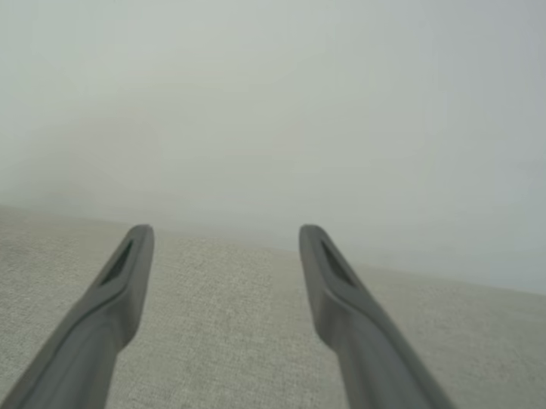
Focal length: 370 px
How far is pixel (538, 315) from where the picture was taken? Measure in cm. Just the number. 31.4
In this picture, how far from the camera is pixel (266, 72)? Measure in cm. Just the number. 48.9
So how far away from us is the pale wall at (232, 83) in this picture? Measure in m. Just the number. 0.501
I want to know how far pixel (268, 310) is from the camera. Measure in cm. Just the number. 27.4
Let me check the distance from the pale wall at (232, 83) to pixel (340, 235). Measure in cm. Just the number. 26.4
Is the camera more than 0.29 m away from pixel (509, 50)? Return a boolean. true
